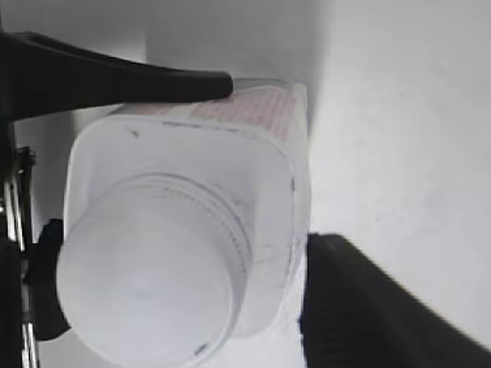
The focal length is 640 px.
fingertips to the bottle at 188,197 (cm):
2.4
